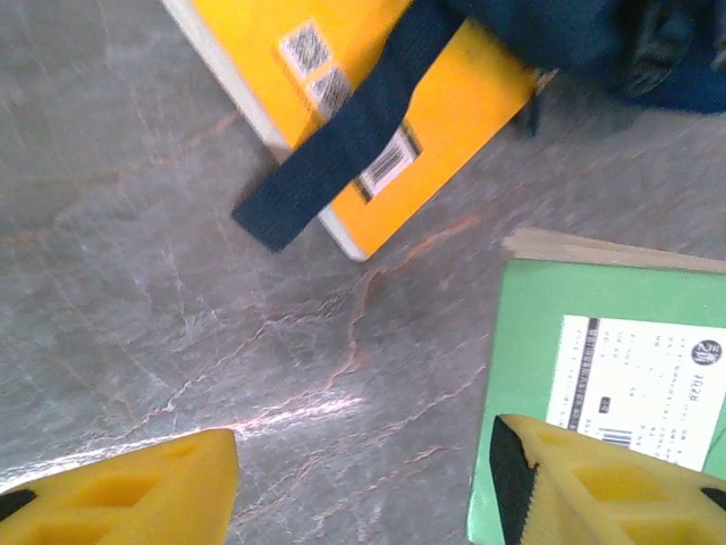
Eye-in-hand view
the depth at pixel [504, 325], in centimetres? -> Approximately 11.5 cm
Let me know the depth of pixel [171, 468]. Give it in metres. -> Approximately 0.071 m
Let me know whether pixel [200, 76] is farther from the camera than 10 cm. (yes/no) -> Yes
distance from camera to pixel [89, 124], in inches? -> Approximately 5.9 in
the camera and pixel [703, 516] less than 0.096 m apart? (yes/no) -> Yes
